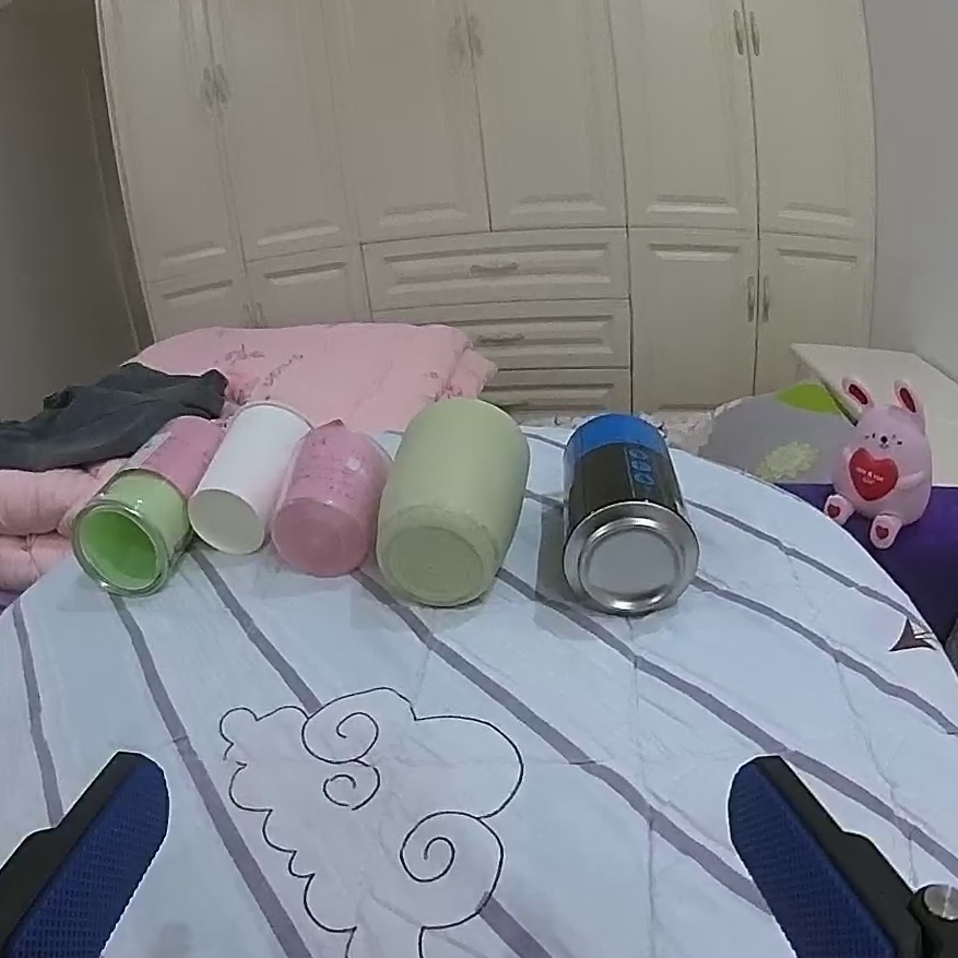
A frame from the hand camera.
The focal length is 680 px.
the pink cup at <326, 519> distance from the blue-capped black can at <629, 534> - 160 millimeters
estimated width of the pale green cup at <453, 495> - 69 millimeters
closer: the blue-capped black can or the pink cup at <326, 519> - the blue-capped black can
